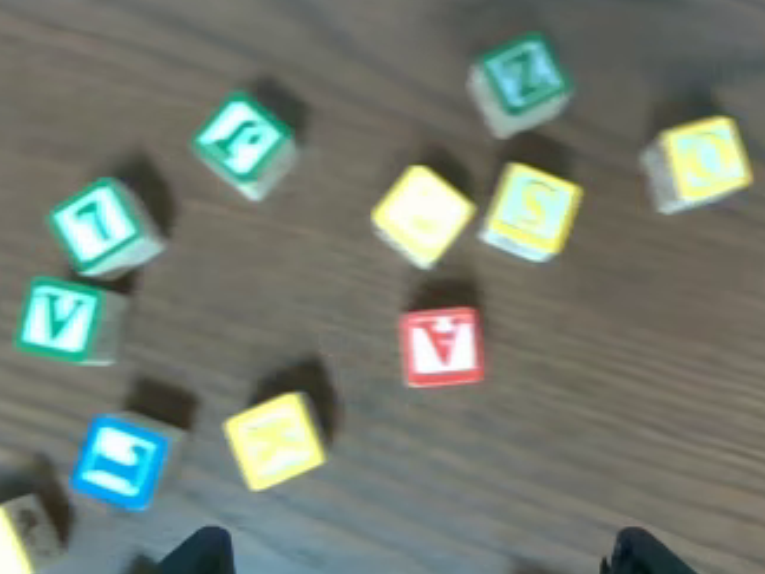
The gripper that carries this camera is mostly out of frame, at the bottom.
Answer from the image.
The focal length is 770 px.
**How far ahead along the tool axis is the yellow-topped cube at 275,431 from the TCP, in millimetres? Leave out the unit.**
177

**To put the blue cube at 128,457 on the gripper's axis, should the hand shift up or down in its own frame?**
down

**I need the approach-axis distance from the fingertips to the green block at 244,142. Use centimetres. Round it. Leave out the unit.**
24

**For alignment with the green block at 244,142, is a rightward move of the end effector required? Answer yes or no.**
no

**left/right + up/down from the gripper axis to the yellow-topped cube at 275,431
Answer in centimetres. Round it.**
left 5, down 11

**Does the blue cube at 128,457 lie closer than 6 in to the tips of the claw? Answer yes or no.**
no

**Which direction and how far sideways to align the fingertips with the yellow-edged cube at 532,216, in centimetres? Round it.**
right 5

